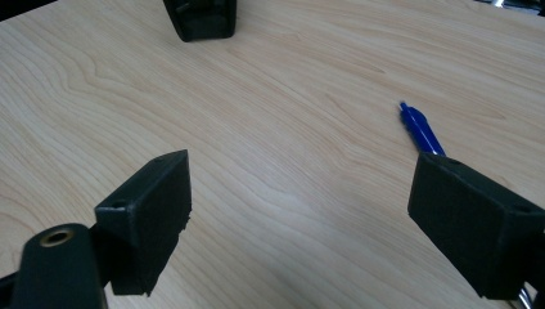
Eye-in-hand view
lens-to-point at x=207, y=99 distance: 23.8cm
lens-to-point at x=365, y=198 distance: 17.5cm
lens-to-point at x=67, y=255 distance: 5.4cm
